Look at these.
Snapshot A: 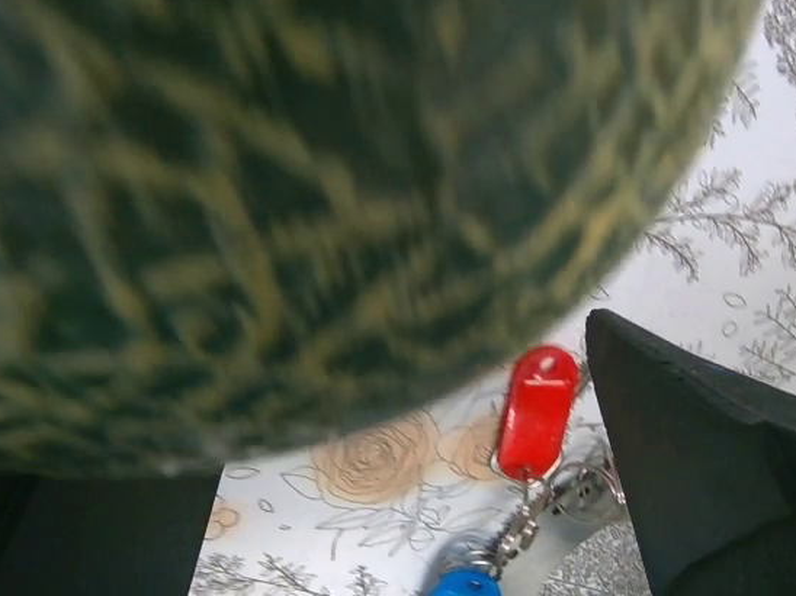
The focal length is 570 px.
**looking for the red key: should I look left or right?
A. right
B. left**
A. right

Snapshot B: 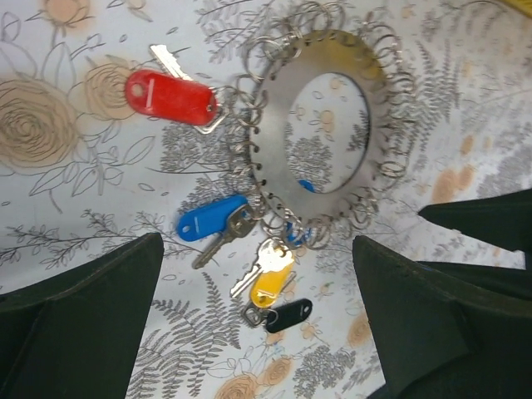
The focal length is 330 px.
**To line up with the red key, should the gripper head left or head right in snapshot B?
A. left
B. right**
A. left

